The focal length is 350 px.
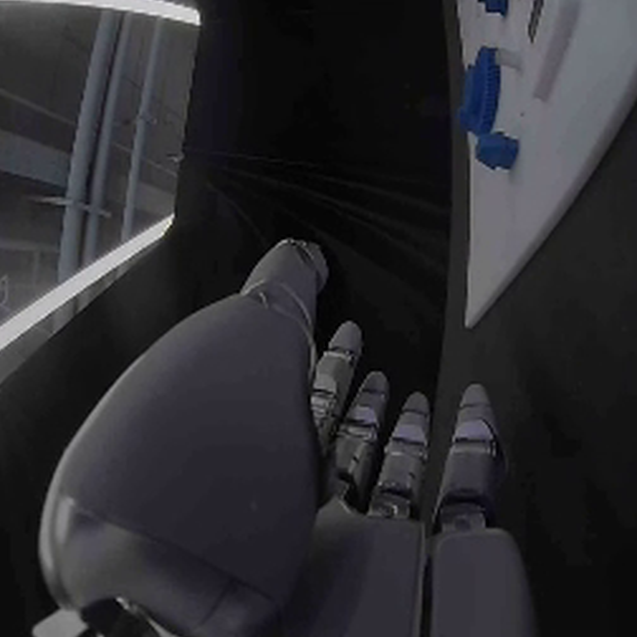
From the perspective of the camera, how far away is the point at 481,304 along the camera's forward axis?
0.212 meters

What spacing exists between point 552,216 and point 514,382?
0.063 m

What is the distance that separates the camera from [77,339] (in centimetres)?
95.3

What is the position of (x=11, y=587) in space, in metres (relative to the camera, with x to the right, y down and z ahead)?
(-0.570, 0.456, 0.432)

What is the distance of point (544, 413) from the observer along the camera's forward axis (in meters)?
0.120

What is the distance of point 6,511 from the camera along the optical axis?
1.713 feet

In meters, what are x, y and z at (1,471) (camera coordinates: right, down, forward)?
(-0.733, 0.321, 0.572)

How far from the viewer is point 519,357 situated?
153mm

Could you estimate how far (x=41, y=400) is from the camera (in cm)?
76.5

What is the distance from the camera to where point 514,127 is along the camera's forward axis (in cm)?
17.0

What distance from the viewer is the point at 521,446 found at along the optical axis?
0.435 ft

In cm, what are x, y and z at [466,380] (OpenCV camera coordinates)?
(10.5, 3.5, 23.7)

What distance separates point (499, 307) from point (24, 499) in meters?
0.914

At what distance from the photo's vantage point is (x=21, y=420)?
691 millimetres
